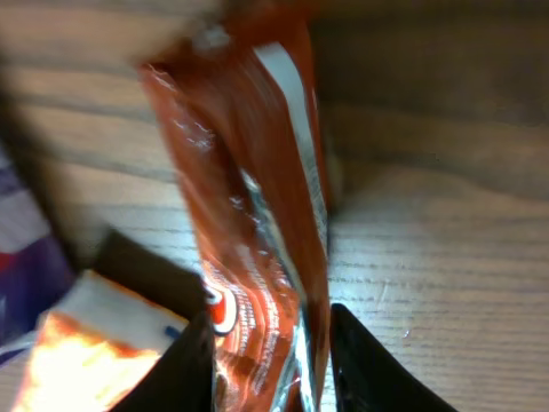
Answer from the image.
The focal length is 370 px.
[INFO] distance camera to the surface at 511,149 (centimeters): 10
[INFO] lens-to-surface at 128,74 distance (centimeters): 11
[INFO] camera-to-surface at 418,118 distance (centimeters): 10
